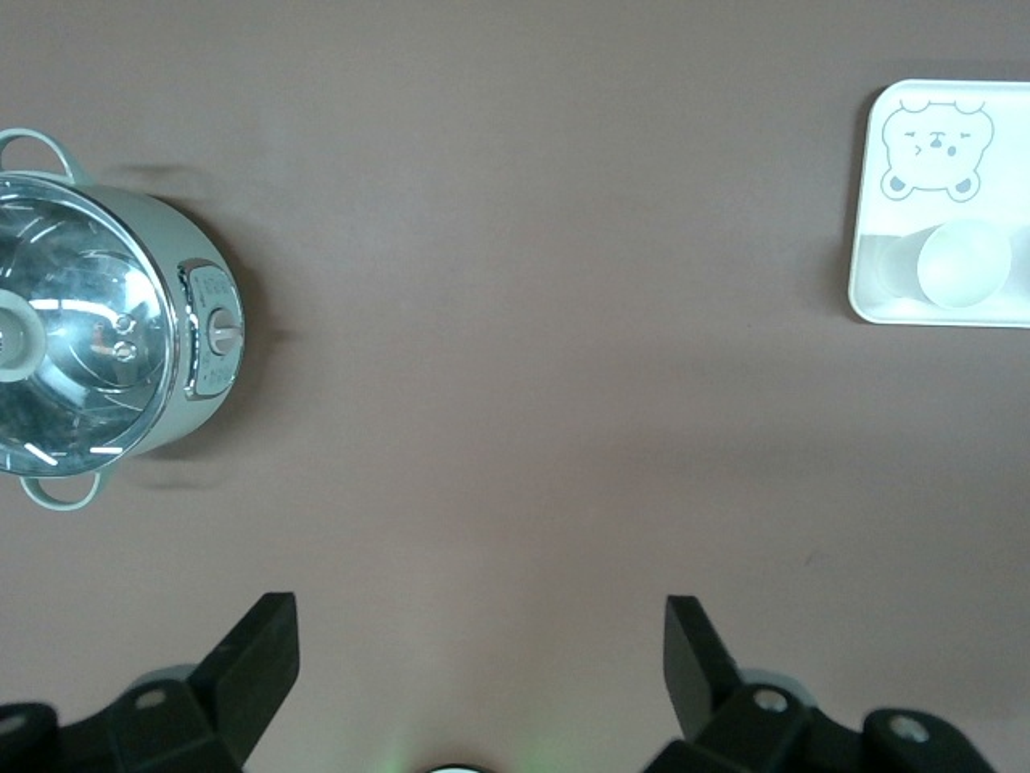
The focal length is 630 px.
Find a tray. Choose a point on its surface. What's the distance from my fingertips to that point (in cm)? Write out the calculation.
Where the fingertips would meet: at (480, 629), depth ~ 16.4 cm
Tray: at (998, 160), depth ~ 58.4 cm
Forward = object depth - fingertip depth = 58.4 - 16.4 = 42.0 cm
Right of the fingertips ~ 46.2 cm
Down from the fingertips ~ -28.2 cm
Total distance = sqrt(forward**2 + right**2 + down**2) = sqrt(42.0**2 + 46.2**2 + (-28.2)**2) = 68.5 cm
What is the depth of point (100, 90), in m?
0.585
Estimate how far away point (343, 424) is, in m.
0.640
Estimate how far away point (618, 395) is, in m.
0.630
